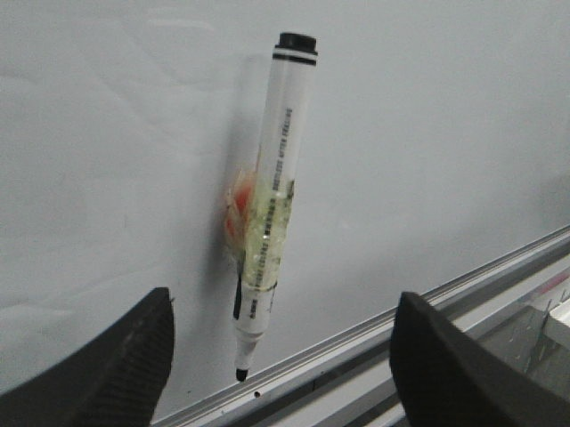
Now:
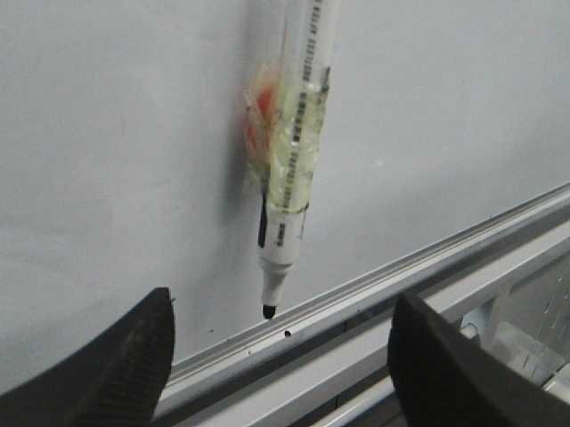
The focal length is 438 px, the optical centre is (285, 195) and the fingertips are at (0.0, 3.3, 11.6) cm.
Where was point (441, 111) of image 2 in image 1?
[391, 199]
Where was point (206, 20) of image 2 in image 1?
[196, 141]
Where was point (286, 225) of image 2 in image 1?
[258, 301]
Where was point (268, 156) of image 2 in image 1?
[244, 244]
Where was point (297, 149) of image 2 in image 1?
[267, 240]
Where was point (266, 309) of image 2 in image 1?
[239, 372]
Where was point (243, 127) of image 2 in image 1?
[223, 220]
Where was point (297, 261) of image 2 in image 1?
[267, 330]
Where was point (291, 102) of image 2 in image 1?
[263, 205]
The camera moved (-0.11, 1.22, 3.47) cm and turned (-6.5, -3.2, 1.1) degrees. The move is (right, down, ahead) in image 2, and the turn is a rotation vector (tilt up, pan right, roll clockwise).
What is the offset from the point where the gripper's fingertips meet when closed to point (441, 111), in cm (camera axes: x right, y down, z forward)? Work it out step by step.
In image 1: (391, 199)
Lens distortion: small
Without the rotation = (391, 199) rotated by (6.5, 3.2, -1.1) degrees = (418, 146)
Disparity in y = 146 − 111 = 35 px
Pixels from centre = 146 − 195 = -49 px
Depth = (focal length × move down − pixels from centre × move ahead) / disparity = (438 × 1.22 − (-49) × 3.47) / 35 = (534.36 − (-170.03)) / 35 = 704.39 / 35 = 20.1 cm
Right of the camera = (x − centre x) × depth / focal length = (441 − 285) × 20.1 / 438 = 7.2 cm
Down from the camera = (y − centre y) × depth / focal length = (111 − 195) × 20.1 / 438 = -3.9 cm
Offset = (right, down, depth) − fingertips = (7.2, -3.9, 20.1) − (0.0, 3.3, 11.6) = (7.2, -7.2, 8.5) cm
Between the fingers? no
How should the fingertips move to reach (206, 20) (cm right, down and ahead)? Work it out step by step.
In image 1: (196, 141)
Lens distortion: small
Without the rotation = (196, 141) rotated by (6.5, 3.2, -1.1) degrees = (218, 92)
Disparity in y = 92 − 20 = 72 px
Pixels from centre = 92 − 195 = -103 px
Depth = (focal length × move down − pixels from centre × move ahead) / disparity = (438 × 1.22 − (-103) × 3.47) / 72 = (534.36 − (-357.41)) / 72 = 891.77 / 72 = 12.4 cm
Right of the camera = (x − centre x) × depth / focal length = (206 − 285) × 12.4 / 438 = -2.2 cm
Down from the camera = (y − centre y) × depth / focal length = (20 − 195) × 12.4 / 438 = -5.0 cm
Offset = (right, down, depth) − fingertips = (-2.2, -5.0, 12.4) − (0.0, 3.3, 11.6) = (-2.2, -8.3, 0.8) cm
Between the fingers? no
